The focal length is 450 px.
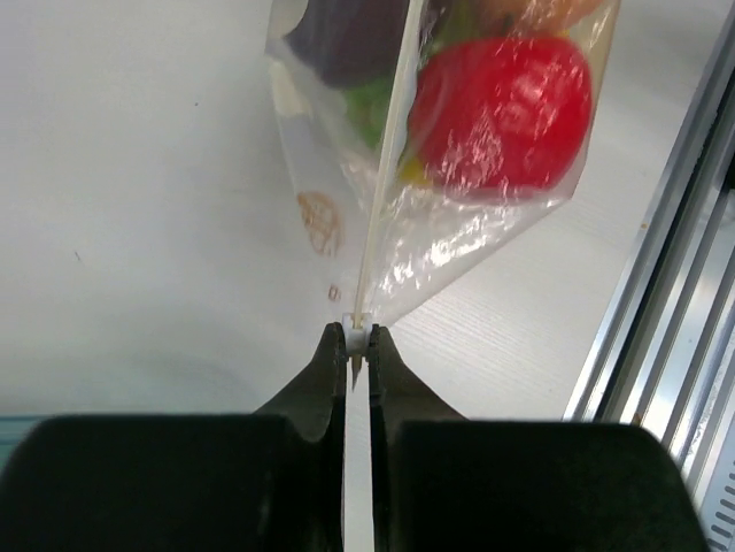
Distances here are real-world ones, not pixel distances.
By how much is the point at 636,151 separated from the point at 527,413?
245 mm

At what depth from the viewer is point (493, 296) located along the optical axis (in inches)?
14.19

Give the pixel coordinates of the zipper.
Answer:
[385,150]

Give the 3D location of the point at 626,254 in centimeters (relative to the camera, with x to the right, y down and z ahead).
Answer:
(21.8, -2.1, 37.6)

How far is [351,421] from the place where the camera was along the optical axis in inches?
2.87

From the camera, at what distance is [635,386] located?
1.193ft

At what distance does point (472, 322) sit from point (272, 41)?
28.1cm

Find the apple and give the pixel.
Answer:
(500, 109)

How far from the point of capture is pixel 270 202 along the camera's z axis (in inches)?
13.85

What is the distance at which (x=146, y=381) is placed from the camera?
0.329m

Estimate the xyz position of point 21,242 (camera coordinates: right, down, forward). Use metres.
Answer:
(-0.261, -0.029, 0.332)

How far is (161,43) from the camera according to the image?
14.09 inches

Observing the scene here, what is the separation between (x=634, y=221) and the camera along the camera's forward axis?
379 mm

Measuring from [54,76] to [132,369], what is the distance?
237 mm

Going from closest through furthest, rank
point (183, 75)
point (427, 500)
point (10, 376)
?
point (427, 500)
point (10, 376)
point (183, 75)

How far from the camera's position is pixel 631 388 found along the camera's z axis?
363mm

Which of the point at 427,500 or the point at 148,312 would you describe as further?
the point at 148,312

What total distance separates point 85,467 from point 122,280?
0.347m

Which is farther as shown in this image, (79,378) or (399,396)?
(79,378)
